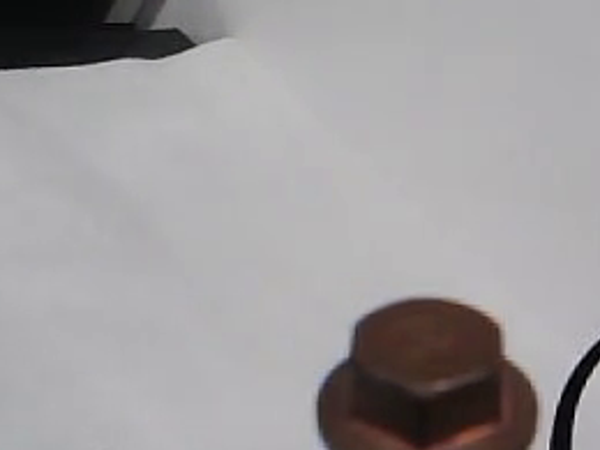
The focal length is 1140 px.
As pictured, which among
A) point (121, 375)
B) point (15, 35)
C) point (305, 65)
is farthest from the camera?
point (305, 65)

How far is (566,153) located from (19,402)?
0.420 m

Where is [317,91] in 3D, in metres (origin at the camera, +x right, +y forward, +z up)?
(0.013, 0.858, 0.101)

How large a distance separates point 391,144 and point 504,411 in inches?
29.38

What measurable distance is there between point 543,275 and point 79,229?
338 mm

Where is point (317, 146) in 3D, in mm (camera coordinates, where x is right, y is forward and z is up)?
(13, 832, 57)

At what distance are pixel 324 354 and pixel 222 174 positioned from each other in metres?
0.158

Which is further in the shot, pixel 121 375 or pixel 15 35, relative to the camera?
pixel 15 35

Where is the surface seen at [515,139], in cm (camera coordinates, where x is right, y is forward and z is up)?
(14.9, 78.0, 5.9)

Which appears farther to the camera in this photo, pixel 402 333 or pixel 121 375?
pixel 121 375

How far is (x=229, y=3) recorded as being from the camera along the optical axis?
0.885 metres

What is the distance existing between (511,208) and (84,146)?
0.979 feet

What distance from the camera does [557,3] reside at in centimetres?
74.5

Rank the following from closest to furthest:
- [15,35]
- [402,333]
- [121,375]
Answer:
[402,333] < [121,375] < [15,35]

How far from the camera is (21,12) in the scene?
2.524 feet

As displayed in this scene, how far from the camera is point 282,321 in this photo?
63.9 cm

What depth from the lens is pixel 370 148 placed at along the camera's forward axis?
2.769ft

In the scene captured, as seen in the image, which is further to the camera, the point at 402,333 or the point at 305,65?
the point at 305,65

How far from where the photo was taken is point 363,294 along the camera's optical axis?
0.705m

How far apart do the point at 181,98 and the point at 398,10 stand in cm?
16.6

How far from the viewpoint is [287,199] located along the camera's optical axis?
2.468ft

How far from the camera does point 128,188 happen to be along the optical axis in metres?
0.664

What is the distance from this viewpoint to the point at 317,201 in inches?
30.38
